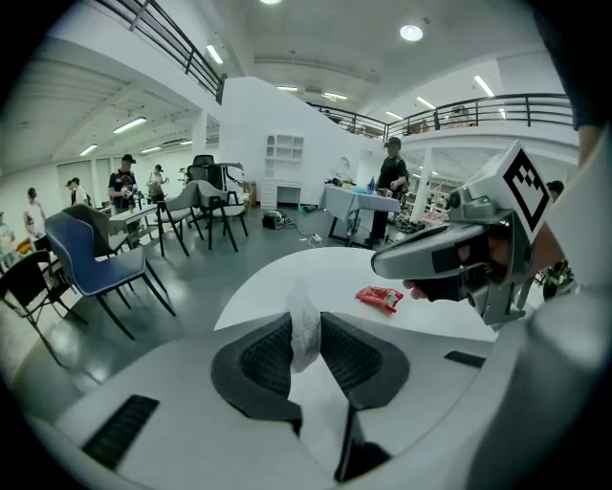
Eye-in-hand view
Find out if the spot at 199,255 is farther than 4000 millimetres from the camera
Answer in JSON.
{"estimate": false}
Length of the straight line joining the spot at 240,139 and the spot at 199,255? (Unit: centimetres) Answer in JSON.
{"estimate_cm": 371.4}
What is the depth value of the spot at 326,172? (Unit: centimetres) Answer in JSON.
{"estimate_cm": 419.3}
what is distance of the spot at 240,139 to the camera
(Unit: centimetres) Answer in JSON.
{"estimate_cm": 346.5}
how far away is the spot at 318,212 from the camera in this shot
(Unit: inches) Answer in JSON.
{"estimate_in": 161.6}
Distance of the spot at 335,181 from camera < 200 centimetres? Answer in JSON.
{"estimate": false}
